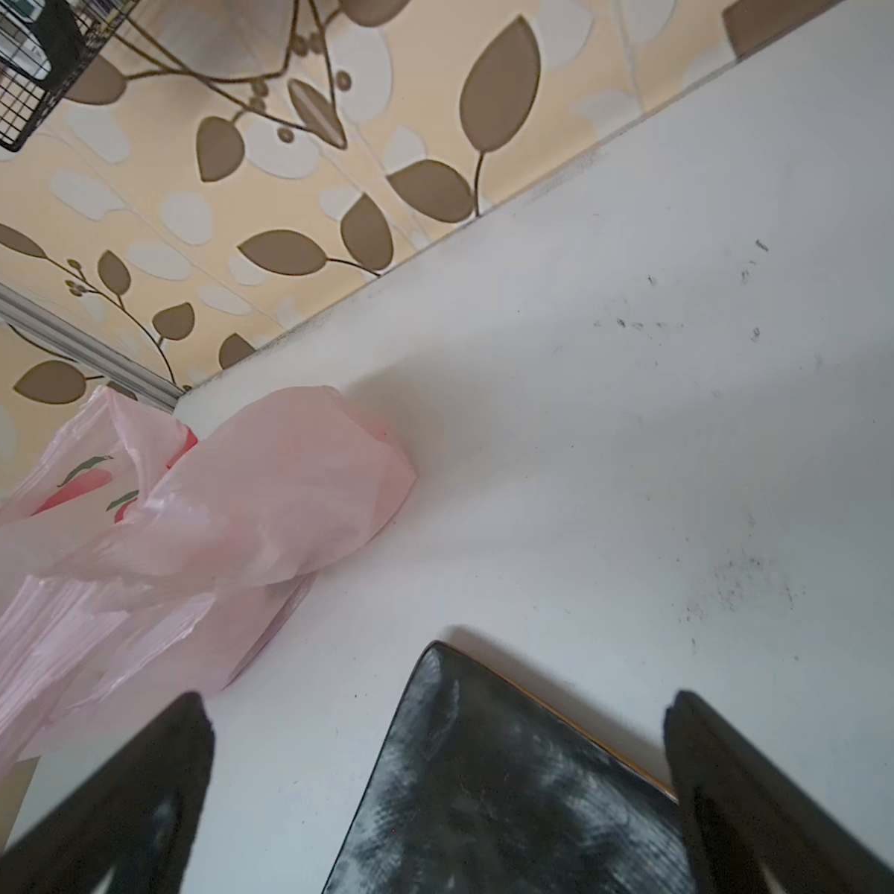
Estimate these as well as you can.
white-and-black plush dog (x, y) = no white-and-black plush dog in view
square black plate pixel = (503, 805)
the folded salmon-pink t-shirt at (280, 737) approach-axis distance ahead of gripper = can't see any folded salmon-pink t-shirt
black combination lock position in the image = not found
